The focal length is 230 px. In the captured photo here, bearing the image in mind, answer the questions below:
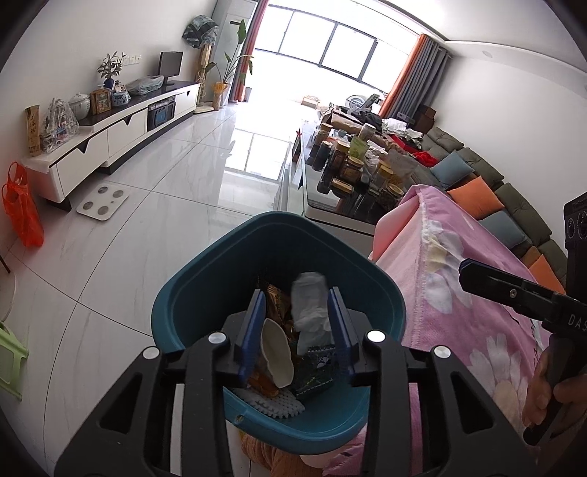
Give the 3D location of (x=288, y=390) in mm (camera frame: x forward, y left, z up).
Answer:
(210, 9, -173)

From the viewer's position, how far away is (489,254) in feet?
0.820

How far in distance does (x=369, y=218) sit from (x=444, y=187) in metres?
1.368

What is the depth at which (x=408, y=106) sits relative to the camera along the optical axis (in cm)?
264.2

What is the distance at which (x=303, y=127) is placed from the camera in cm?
138.9

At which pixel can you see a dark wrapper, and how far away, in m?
[317,371], 0.217 m

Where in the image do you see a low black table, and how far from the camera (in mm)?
[330,206], 791 mm

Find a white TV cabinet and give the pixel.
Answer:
[110,136]

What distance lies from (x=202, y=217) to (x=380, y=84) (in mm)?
4351

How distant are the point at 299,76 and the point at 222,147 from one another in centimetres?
302.4

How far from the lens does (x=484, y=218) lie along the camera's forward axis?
1245 millimetres

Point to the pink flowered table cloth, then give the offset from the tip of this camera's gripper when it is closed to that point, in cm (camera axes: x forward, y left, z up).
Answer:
[473,323], offset (0.5, -15.0, -3.9)

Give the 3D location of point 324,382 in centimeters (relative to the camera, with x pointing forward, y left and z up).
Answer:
(20.6, -3.1, -15.9)

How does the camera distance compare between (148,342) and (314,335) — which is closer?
(314,335)

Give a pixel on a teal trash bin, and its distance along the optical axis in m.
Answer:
(206, 290), 0.178 m

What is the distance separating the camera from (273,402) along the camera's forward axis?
185mm

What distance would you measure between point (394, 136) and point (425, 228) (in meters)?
2.522

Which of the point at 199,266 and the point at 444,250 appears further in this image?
the point at 444,250

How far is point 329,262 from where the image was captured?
0.755 ft

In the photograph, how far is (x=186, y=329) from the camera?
157 millimetres

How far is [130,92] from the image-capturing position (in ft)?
3.583

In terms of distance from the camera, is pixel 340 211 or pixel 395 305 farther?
pixel 340 211

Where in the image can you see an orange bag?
(22, 213)
